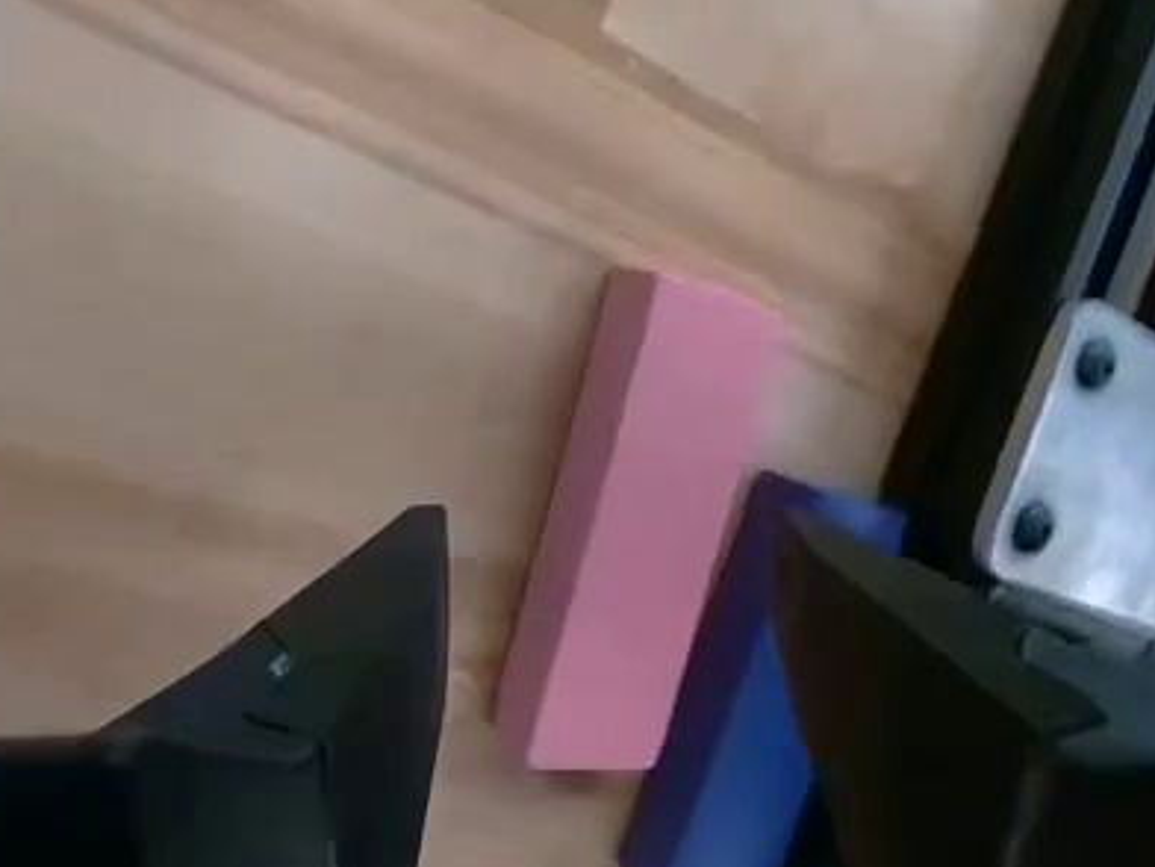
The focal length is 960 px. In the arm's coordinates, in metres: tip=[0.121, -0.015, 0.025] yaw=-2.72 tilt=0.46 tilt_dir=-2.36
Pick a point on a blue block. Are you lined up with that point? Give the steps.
Blue block: at (732, 780)
Where the gripper would land: (492, 446)
Offset right in the image ≈ 0.039 m
Offset up in the image ≈ -0.061 m
Image right, in the arm's axes = (cos(yaw), sin(yaw)) = (cos(-2.72), sin(-2.72)) = (-0.912, -0.409)
Image up, in the arm's axes = (-sin(yaw), cos(yaw)) = (0.409, -0.912)
Move = offset right × image right + offset up × image up = 0.039 × (-0.912, -0.409) + (-0.061) × (0.409, -0.912) = (-0.061, 0.040) m
New position = tip + move = (0.121, -0.015) + (-0.061, 0.040) = (0.060, 0.025) m
Length of the move = √((-0.061)² + 0.040²) = 0.073 m
Lined up (within 0.02 m)? 0.073 ≥ 0.02, so no
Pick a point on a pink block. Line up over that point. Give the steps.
Pink block: at (664, 426)
Where the gripper would land: (492, 446)
Offset right in the image ≈ 0.024 m
Offset up in the image ≈ 0.002 m
Image right, in the arm's axes = (cos(yaw), sin(yaw)) = (cos(-2.72), sin(-2.72)) = (-0.912, -0.409)
Image up, in the arm's axes = (-sin(yaw), cos(yaw)) = (0.409, -0.912)
Move = offset right × image right + offset up × image up = 0.024 × (-0.912, -0.409) + 0.002 × (0.409, -0.912) = (-0.021, -0.012) m
New position = tip + move = (0.121, -0.015) + (-0.021, -0.012) = (0.100, -0.027) m
Length of the move = √((-0.021)² + (-0.012)²) = 0.024 m
Lined up already (within 0.02 m)? 0.024 ≥ 0.02, so no
